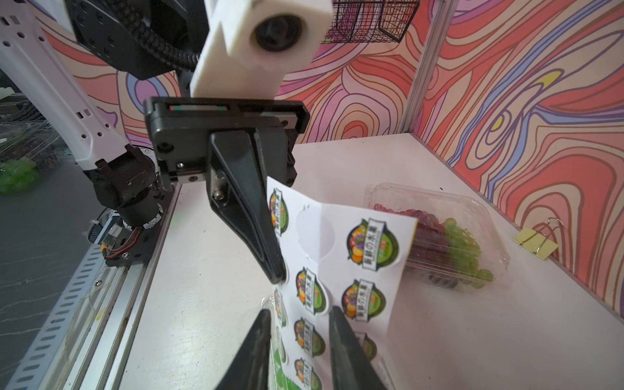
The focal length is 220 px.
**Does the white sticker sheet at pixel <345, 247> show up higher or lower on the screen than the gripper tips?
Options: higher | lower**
higher

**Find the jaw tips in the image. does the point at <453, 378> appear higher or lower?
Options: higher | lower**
lower

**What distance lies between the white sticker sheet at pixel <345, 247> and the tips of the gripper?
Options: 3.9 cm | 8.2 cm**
3.9 cm

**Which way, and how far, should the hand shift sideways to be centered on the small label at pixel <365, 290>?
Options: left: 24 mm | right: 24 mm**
right: 24 mm

